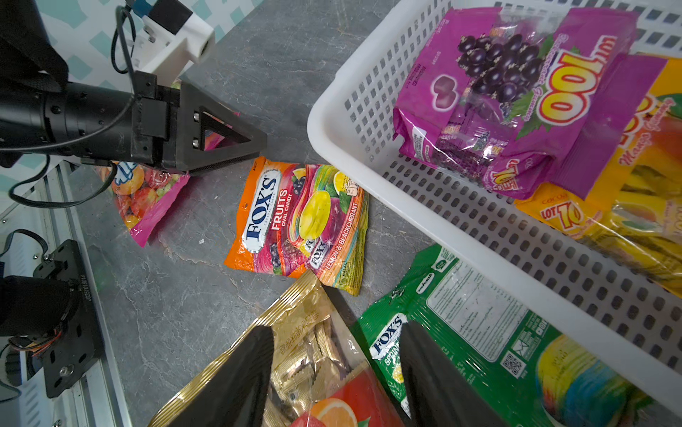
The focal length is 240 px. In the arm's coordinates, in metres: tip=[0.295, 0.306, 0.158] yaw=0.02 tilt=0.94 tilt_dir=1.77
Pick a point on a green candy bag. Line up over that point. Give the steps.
Green candy bag: at (538, 378)
Spot straight below the gripper: (373, 338)
Gap right in the picture ~ 0.116 m
Gap up in the picture ~ -0.022 m
Picture right, in the arm's axes = (cos(yaw), sin(yaw)) = (cos(0.02), sin(0.02)) = (1.000, 0.020)
Picture up, in the arm's axes = (-sin(yaw), cos(yaw)) = (-0.020, 1.000)
Move = gap right * picture right + gap up * picture up = 0.116 * (1.000, 0.020) + (-0.022) * (-0.020, 1.000) = (0.116, -0.020) m
Target = tip + move = (0.295, 0.306) + (0.116, -0.020) = (0.411, 0.286) m
Length of the move = sqrt(0.116**2 + (-0.020)**2) = 0.118 m
Lined up to begin with (within 0.02 m)? 0.118 >= 0.02, so no
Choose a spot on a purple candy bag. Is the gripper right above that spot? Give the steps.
Purple candy bag: at (498, 95)
Spot straight below the gripper: (373, 338)
Gap right in the picture ~ 0.129 m
Gap up in the picture ~ 0.180 m
Picture right, in the arm's axes = (cos(yaw), sin(yaw)) = (cos(0.02), sin(0.02)) = (1.000, 0.020)
Picture up, in the arm's axes = (-sin(yaw), cos(yaw)) = (-0.020, 1.000)
Move = gap right * picture right + gap up * picture up = 0.129 * (1.000, 0.020) + 0.180 * (-0.020, 1.000) = (0.125, 0.183) m
Target = tip + move = (0.295, 0.306) + (0.125, 0.183) = (0.420, 0.489) m
Length of the move = sqrt(0.125**2 + 0.183**2) = 0.222 m
Lined up (within 0.02 m)? 0.222 >= 0.02, so no
